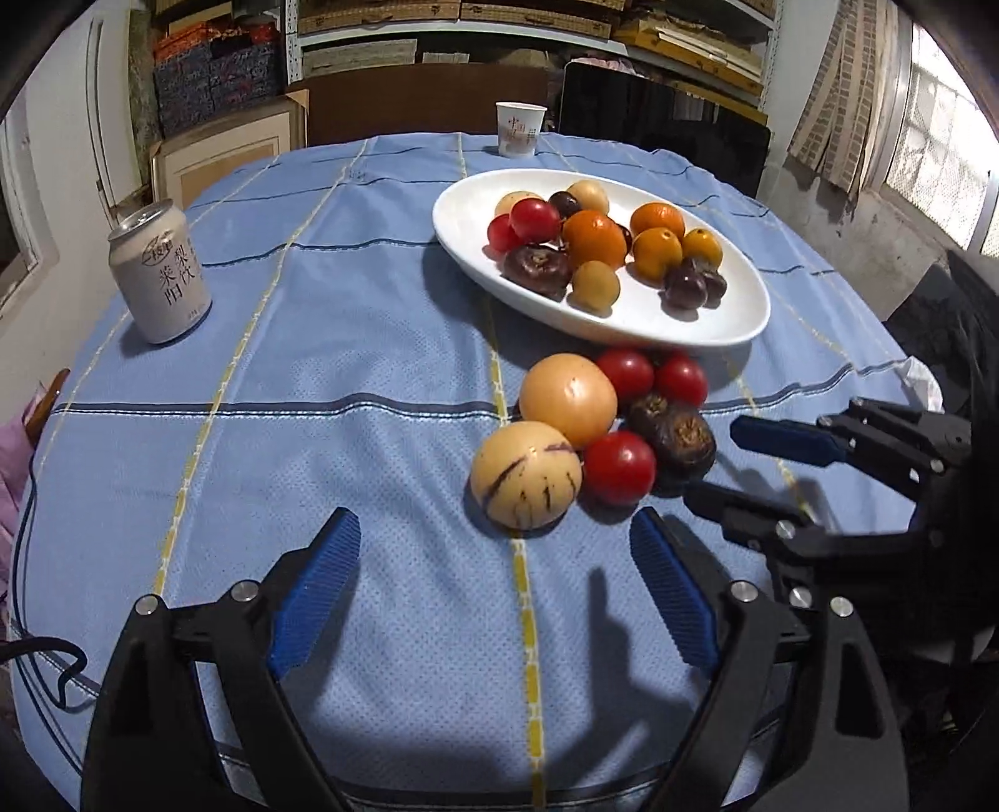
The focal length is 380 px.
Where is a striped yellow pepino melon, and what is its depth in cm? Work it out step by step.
Location: (526, 476)
Endpoints: (482, 507), (570, 443)
Apparent size = √((570 − 482)² + (507 − 443)²) = 109 px
Actual size ≈ 3.9 cm
Distance = focal length × actual size / apparent size = 380 × 3.9 / 109 = 13.6 cm
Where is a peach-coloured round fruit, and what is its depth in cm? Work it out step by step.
Location: (569, 400)
Endpoints: (527, 373), (614, 421)
Apparent size = √((614 − 527)² + (421 − 373)²) = 99 px
Actual size ≈ 4.3 cm
Distance = focal length × actual size / apparent size = 380 × 4.3 / 99 = 16.5 cm
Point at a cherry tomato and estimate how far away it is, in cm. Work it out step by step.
Location: (620, 467)
Endpoints: (620, 430), (620, 508)
Apparent size = 508 − 430 = 78 px
Actual size ≈ 3.0 cm
Distance = focal length × actual size / apparent size = 380 × 3.0 / 78 = 14.6 cm
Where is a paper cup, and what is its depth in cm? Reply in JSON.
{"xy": [520, 128], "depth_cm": 42.9}
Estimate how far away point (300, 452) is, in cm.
15.6
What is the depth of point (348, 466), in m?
0.154
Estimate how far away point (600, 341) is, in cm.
18.8
